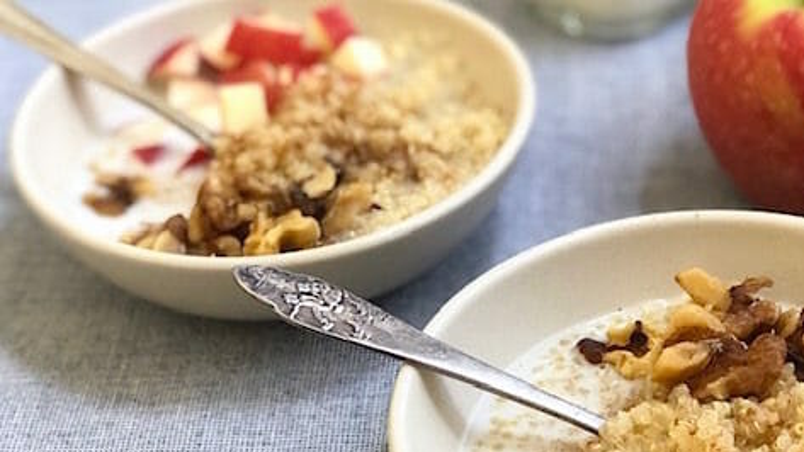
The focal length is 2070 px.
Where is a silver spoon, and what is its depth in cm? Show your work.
Position in the image: (391, 337)
Edge pixels: (235, 269), (599, 425)
Apparent span = √((599 - 235)² + (425 - 269)²) = 396 px
True span ≈ 10.0 cm
Depth = focal length × true span / apparent span = 2070 × 10.0 / 396 = 52.3 cm
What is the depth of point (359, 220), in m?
0.598
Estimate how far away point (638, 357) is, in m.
0.535
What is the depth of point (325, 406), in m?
0.567
